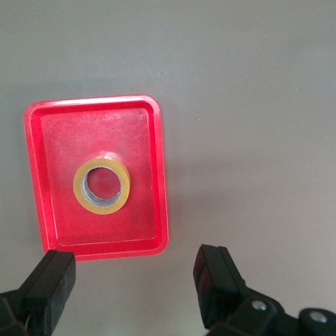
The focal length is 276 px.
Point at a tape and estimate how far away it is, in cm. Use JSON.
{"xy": [79, 185], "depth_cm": 53.4}
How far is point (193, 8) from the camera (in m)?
0.529
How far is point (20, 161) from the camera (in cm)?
57.1
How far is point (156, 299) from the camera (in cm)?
63.9
